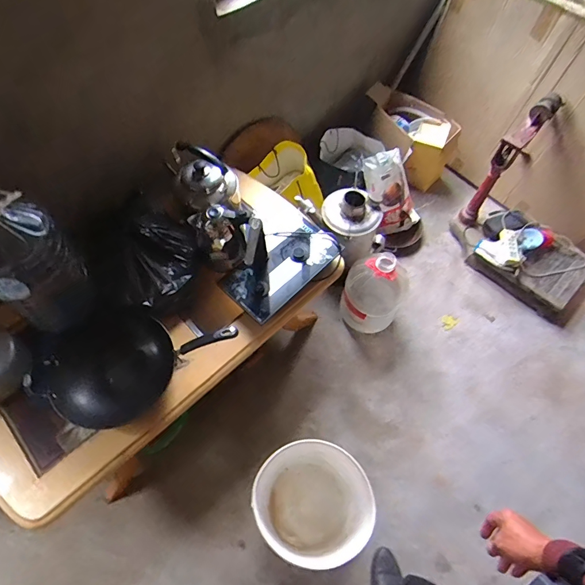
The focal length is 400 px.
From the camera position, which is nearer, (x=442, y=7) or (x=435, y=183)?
(x=442, y=7)

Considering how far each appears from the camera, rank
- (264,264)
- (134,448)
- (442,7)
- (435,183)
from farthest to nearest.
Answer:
(435,183) → (442,7) → (264,264) → (134,448)

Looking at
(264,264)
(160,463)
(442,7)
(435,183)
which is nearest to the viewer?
(264,264)

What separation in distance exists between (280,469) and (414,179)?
148.6 cm

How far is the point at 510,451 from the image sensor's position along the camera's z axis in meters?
1.427

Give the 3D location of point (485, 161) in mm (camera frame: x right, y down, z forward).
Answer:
(908, -617, 1901)

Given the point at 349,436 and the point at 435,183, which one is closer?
the point at 349,436

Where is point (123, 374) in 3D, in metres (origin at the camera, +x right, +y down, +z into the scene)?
(-0.453, 0.221, 1.066)

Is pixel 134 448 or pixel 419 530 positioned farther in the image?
pixel 419 530

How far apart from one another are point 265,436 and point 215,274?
0.602m

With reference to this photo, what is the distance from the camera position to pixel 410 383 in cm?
155.1

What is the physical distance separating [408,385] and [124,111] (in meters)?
1.414

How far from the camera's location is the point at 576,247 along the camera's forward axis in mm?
1724

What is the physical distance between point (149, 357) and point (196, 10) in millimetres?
997

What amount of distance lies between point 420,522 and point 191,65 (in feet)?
5.375

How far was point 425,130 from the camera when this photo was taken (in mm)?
1744

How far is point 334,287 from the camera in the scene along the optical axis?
5.370ft

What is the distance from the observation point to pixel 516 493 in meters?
1.363

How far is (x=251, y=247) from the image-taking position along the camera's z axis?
1029mm

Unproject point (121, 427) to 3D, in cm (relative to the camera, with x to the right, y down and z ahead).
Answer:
(-43.8, 34.6, 101.8)

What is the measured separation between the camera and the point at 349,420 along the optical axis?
1.435 metres

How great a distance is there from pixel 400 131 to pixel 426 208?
1.229 ft

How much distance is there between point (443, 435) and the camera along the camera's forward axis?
1453mm
